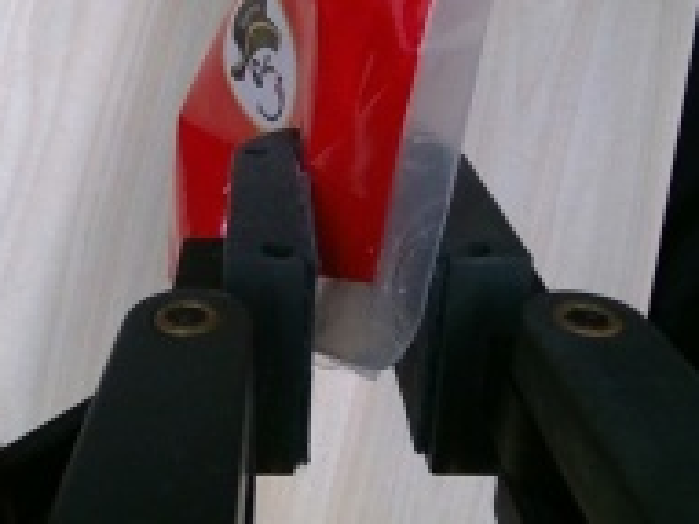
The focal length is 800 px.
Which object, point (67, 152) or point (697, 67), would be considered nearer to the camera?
point (67, 152)

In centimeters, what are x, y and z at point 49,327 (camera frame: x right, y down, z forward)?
(-11.6, 2.5, 30.1)

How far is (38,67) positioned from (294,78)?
0.23 metres

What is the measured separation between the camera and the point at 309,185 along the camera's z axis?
10.3cm

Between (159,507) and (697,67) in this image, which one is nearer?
(159,507)

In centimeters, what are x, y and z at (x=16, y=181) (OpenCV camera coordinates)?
(-13.2, -3.2, 30.4)

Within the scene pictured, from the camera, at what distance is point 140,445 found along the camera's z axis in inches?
2.39

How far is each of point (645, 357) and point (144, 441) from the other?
44 mm

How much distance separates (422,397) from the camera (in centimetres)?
9.2

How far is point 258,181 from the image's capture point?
3.95 inches

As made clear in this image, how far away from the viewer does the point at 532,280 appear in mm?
87

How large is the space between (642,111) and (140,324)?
0.986ft

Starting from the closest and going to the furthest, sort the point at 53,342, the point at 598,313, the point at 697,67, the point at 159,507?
the point at 159,507 → the point at 598,313 → the point at 53,342 → the point at 697,67

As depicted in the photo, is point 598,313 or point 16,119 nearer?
point 598,313

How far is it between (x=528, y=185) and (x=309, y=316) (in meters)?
0.25

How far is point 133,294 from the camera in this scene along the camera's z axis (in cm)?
30.6

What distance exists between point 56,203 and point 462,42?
0.25 meters

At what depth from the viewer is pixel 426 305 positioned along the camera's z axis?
0.09 meters

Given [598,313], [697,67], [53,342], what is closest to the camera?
[598,313]

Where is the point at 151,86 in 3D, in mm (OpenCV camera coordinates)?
(-80, -71, 313)

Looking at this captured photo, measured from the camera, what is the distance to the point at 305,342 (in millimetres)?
86

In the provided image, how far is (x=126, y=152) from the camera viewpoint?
0.31 metres

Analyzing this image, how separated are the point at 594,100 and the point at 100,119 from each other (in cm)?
20.2
